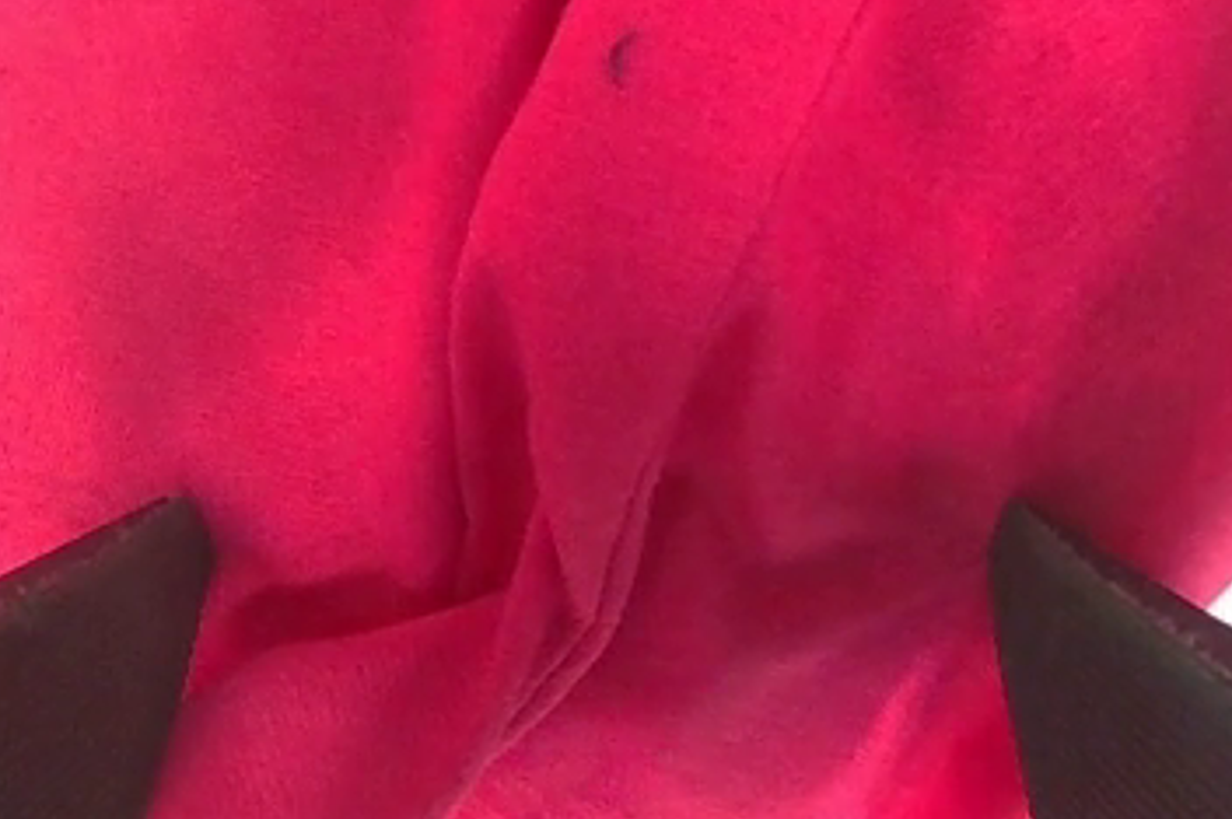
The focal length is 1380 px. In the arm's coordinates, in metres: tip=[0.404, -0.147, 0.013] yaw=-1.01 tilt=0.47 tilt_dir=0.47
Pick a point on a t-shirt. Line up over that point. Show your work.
T-shirt: pixel (610, 75)
Going straight down, the gripper lands at: (588, 523)
Gap right in the picture ≈ 0.001 m
Gap up in the picture ≈ 0.051 m
Picture right, in the arm's axes = (cos(yaw), sin(yaw)) = (cos(-1.01), sin(-1.01)) = (0.532, -0.847)
Picture up, in the arm's axes = (-sin(yaw), cos(yaw)) = (0.847, 0.532)
Move = gap right × picture right + gap up × picture up = 0.001 × (0.532, -0.847) + 0.051 × (0.847, 0.532) = (0.044, 0.026) m
New position = tip + move = (0.404, -0.147) + (0.044, 0.026) = (0.448, -0.121) m
Length of the move = √(0.044² + 0.026²) = 0.051 m
Lined up to begin with (within 0.02 m)? 0.051 ≥ 0.02, so no
